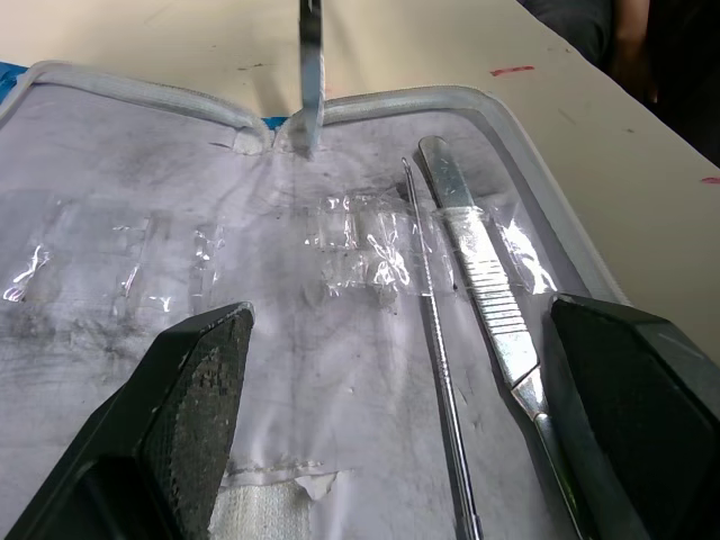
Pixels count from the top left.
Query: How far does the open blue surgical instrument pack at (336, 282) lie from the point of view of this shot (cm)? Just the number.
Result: 10.6
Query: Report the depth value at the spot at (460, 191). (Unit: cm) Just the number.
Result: 12.9
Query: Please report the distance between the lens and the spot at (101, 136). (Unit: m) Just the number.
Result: 0.143
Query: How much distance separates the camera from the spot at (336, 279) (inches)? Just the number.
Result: 4.2
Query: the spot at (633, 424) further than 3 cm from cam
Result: yes
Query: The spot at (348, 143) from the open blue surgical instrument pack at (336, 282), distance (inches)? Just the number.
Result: 2.3
